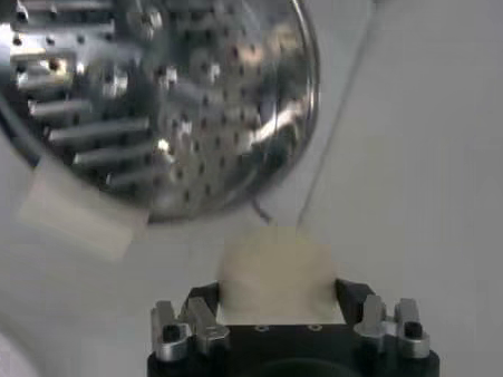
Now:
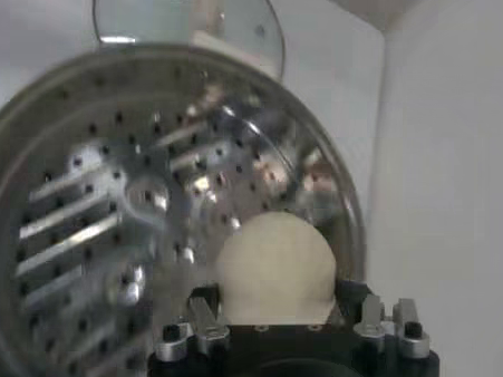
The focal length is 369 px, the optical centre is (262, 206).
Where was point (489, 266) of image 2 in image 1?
[414, 166]
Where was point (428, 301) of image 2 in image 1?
[360, 200]
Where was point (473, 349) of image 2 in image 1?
[388, 231]
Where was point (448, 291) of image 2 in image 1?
[378, 190]
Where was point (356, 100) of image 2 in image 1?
[332, 36]
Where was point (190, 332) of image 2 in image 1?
on the gripper
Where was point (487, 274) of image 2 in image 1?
[412, 173]
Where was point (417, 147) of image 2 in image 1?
[377, 80]
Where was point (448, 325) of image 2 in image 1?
[372, 216]
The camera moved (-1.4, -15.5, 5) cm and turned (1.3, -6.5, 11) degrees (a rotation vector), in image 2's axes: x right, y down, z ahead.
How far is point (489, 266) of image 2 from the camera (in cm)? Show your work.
Match in image 1: (414, 166)
Lens distortion: small
Corrected for the turn = (414, 166) rotated by (-1.3, 6.5, -11) degrees = (454, 139)
Shift in y = 139 - 266 = -127 px
Pixels from centre = 139 - 206 = -67 px
Depth = (focal length * move down - pixels from centre * move ahead) / shift = (369 * (-15.5) - (-67) * 5) / (-127) = (-5719.5 - (-335)) / (-127) = -5384.5 / (-127) = 42.4 cm
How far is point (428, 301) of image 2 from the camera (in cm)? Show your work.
Match in image 1: (360, 200)
Lens distortion: small
Corrected for the turn = (360, 200) rotated by (-1.3, 6.5, -11) degrees = (404, 185)
Shift in y = 185 - 301 = -116 px
Pixels from centre = 185 - 206 = -21 px
Depth = (focal length * move down - pixels from centre * move ahead) / shift = (369 * (-15.5) - (-21) * 5) / (-116) = (-5719.5 - (-105)) / (-116) = -5614.5 / (-116) = 48.4 cm
